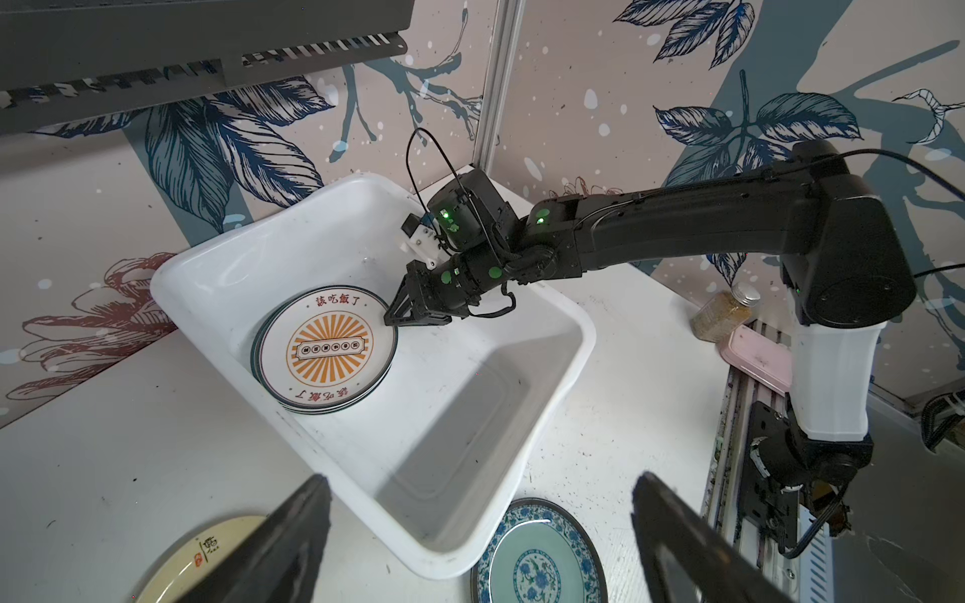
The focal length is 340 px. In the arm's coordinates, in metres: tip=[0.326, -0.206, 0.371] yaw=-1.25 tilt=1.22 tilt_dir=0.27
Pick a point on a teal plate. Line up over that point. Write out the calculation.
Teal plate: at (538, 559)
Spot straight below the gripper: (432, 577)
Offset right in the image: about 0.126 m
Offset up in the image: about 0.029 m
Image right, in the arm's axes = (cos(yaw), sin(yaw)) = (cos(-1.25), sin(-1.25)) = (0.315, -0.949)
Image up, in the arm's axes = (-sin(yaw), cos(yaw)) = (0.949, 0.315)
Move = offset right * image right + offset up * image up = 0.126 * (0.315, -0.949) + 0.029 * (0.949, 0.315) = (0.067, -0.110) m
Target = tip + move = (0.326, -0.206) + (0.067, -0.110) = (0.393, -0.316) m
Distance to move = sqrt(0.067^2 + (-0.110)^2) = 0.129 m
Lined up before the move (within 0.02 m)? 0.129 >= 0.02, so no
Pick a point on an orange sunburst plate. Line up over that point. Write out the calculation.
Orange sunburst plate: at (327, 350)
Spot straight below the gripper: (432, 577)
Offset right in the image: about -0.162 m
Offset up in the image: about 0.243 m
Image right, in the arm's axes = (cos(yaw), sin(yaw)) = (cos(-1.25), sin(-1.25)) = (0.315, -0.949)
Image up, in the arm's axes = (-sin(yaw), cos(yaw)) = (0.949, 0.315)
Move = offset right * image right + offset up * image up = -0.162 * (0.315, -0.949) + 0.243 * (0.949, 0.315) = (0.180, 0.230) m
Target = tip + move = (0.326, -0.206) + (0.180, 0.230) = (0.506, 0.024) m
Distance to move = sqrt(0.180^2 + 0.230^2) = 0.292 m
Lined up before the move (within 0.02 m)? 0.292 >= 0.02, so no
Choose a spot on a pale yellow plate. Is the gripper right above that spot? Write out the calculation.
Pale yellow plate: at (209, 553)
Spot straight below the gripper: (432, 577)
Offset right in the image: about -0.217 m
Offset up in the image: about 0.028 m
Image right, in the arm's axes = (cos(yaw), sin(yaw)) = (cos(-1.25), sin(-1.25)) = (0.315, -0.949)
Image up, in the arm's axes = (-sin(yaw), cos(yaw)) = (0.949, 0.315)
Move = offset right * image right + offset up * image up = -0.217 * (0.315, -0.949) + 0.028 * (0.949, 0.315) = (-0.042, 0.215) m
Target = tip + move = (0.326, -0.206) + (-0.042, 0.215) = (0.284, 0.009) m
Distance to move = sqrt((-0.042)^2 + 0.215^2) = 0.219 m
Lined up (within 0.02 m)? 0.219 >= 0.02, so no
